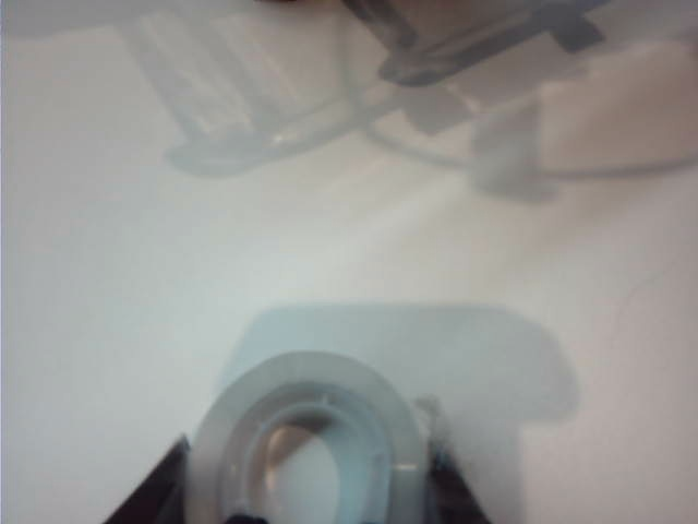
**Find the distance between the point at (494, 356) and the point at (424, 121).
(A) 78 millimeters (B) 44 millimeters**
(A)

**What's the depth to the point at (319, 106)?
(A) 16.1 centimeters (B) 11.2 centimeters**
(A)

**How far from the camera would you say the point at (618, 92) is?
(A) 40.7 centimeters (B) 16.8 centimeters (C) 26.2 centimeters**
(B)

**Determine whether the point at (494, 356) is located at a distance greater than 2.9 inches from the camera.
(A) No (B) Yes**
(B)

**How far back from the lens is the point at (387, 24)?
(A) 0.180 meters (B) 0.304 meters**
(A)

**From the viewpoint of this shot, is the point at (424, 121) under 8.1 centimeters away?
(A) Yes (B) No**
(B)

